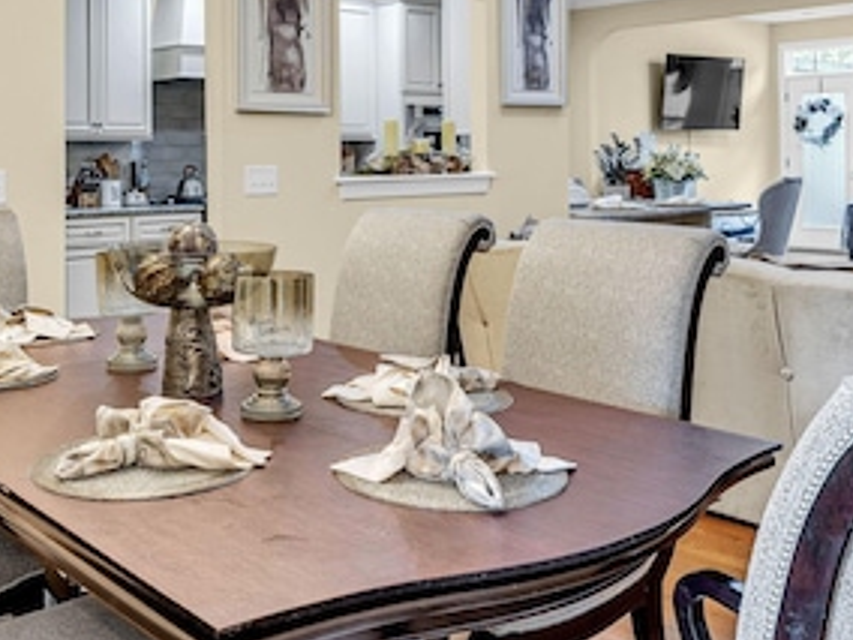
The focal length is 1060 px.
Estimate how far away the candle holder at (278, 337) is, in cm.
164.2
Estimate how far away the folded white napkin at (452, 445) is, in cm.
133.5
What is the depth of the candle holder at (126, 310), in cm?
198.5
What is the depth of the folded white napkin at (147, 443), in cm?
137.6
